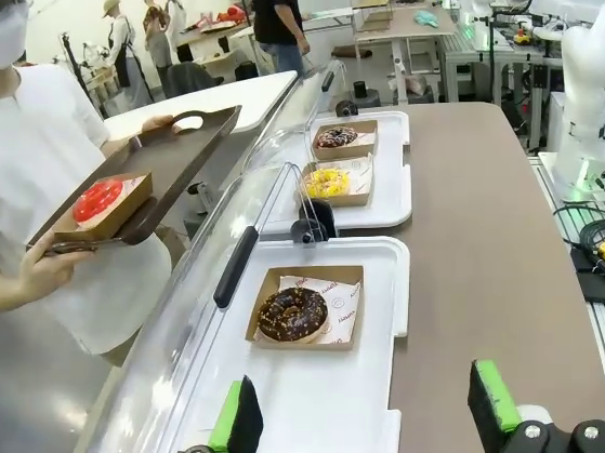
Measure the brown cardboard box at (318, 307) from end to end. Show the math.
True size ≈ 14.7 cm
Edge pixels: (253, 306), (361, 308)
Apparent size = √((361 - 253)² + (308 - 306)²) = 108 px
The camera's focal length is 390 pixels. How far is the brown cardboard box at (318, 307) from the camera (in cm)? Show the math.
Depth = focal length × true size / apparent size = 390 × 14.7 / 108 = 53.1 cm
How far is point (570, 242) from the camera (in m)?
0.730
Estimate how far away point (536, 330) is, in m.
0.451
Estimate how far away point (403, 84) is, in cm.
226.6
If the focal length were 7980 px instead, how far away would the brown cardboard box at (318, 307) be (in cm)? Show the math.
Depth = focal length × true size / apparent size = 7980 × 14.7 / 108 = 1086.2 cm
